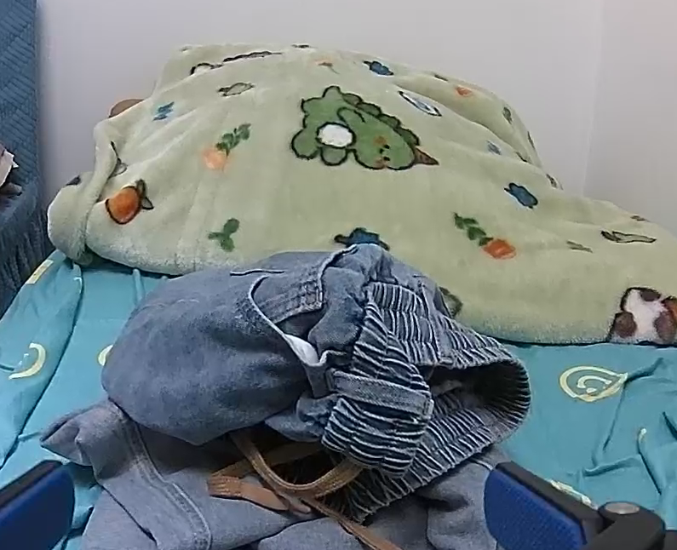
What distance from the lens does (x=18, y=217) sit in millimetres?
1033

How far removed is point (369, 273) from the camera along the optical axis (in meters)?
0.325

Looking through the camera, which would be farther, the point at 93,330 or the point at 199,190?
the point at 199,190

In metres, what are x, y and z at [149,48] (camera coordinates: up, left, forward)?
(0.474, 0.381, 1.216)

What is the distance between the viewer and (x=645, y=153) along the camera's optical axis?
1161 millimetres

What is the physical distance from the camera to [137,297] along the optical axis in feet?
2.211

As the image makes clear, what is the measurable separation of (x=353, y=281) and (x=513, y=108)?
3.796 ft

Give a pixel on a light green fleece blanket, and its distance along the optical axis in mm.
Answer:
(351, 180), 774 mm

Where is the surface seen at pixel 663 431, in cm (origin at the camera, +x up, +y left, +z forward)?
(-13.0, -28.6, 49.0)

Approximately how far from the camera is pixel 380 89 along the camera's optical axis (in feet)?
3.059

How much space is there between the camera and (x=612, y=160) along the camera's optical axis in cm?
128.2

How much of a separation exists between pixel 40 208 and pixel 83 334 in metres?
0.725

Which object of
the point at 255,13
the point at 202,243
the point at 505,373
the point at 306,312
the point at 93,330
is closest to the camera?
the point at 306,312

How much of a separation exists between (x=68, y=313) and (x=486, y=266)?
463 mm

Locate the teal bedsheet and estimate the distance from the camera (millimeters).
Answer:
(648, 443), 479 millimeters

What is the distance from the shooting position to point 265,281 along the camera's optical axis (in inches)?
12.94

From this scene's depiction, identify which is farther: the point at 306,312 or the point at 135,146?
the point at 135,146

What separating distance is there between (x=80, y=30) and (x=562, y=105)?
1061 mm

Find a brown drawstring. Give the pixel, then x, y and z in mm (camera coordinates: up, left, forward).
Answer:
(351, 518), at (-135, -9, 334)

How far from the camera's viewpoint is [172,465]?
0.351m
